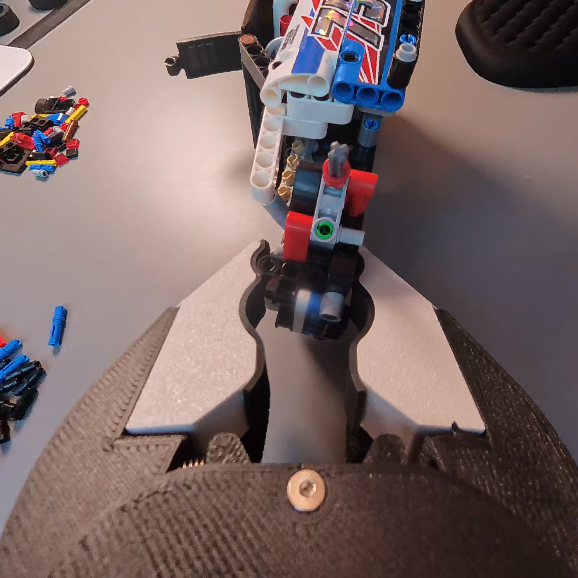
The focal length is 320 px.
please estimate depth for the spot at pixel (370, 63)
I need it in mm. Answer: 96
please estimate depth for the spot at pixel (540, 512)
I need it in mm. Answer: 50
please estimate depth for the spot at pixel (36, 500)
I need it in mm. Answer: 57
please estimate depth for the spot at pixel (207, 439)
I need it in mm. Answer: 67
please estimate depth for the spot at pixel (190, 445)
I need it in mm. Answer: 66
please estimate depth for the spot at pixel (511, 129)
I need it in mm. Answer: 226
